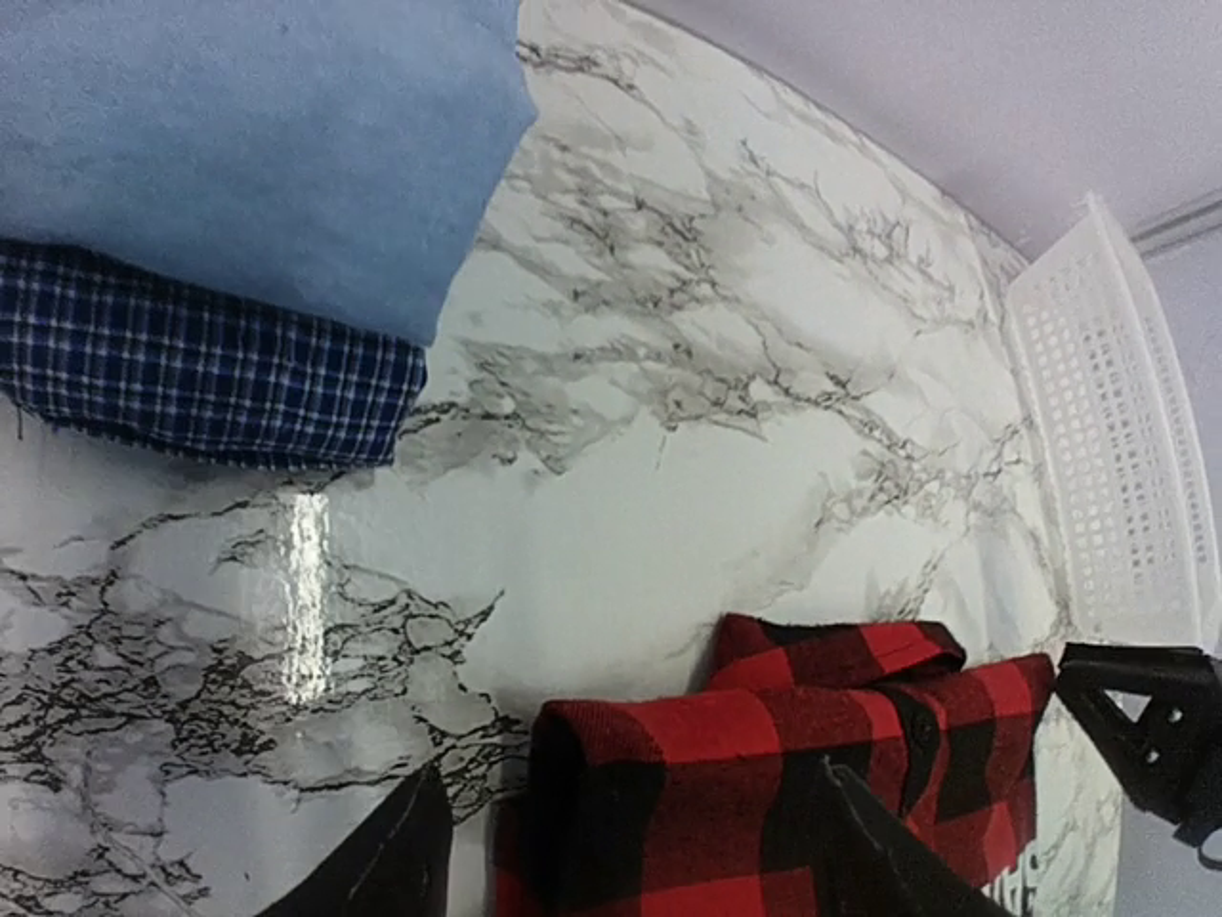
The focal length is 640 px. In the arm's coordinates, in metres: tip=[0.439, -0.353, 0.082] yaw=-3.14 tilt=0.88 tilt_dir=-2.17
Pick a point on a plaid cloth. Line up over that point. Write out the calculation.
Plaid cloth: at (673, 807)
Where the gripper would land: (467, 742)
Error right in the image ≈ 0.036 m
Error up in the image ≈ -0.013 m
Image right, in the arm's axes = (cos(yaw), sin(yaw)) = (cos(-3.14), sin(-3.14)) = (-1.000, -0.002)
Image up, in the arm's axes = (-sin(yaw), cos(yaw)) = (0.002, -1.000)
Move = error right · image right + error up · image up = 0.036 · (-1.000, -0.002) + (-0.013) · (0.002, -1.000) = (-0.036, 0.013) m
Goal = tip + move = (0.439, -0.353) + (-0.036, 0.013) = (0.403, -0.340) m
Distance to move = √((-0.036)² + 0.013²) = 0.038 m
Lined up before moving (within 0.02 m)? 0.038 ≥ 0.02, so no
